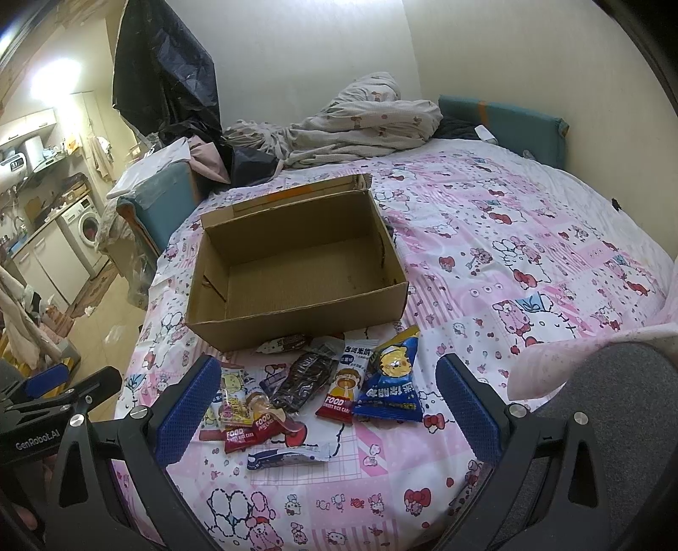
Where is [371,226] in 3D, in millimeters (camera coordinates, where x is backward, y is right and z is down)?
(-432, 73, -95)

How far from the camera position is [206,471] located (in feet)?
0.73

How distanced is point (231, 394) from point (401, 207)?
52.3 cm

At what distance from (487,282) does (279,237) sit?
13.90 inches

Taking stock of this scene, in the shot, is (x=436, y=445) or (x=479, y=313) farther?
(x=479, y=313)

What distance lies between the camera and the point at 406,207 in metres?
0.58

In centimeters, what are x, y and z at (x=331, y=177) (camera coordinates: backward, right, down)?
(-87.3, 1.0, -37.0)

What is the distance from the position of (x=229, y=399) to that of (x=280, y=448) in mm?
85

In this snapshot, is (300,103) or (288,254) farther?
(300,103)

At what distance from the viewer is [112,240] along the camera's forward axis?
75.8 centimetres

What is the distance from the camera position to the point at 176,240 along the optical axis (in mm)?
699

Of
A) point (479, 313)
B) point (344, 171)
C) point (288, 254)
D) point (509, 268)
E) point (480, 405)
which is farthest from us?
point (344, 171)

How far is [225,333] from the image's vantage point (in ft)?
1.06

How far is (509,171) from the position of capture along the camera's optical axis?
0.68 m

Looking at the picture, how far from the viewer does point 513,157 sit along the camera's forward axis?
770 millimetres

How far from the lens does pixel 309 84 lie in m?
1.37

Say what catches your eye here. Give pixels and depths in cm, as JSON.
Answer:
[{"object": "cardboard box", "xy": [297, 314], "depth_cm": 29.9}]

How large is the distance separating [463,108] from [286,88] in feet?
3.67
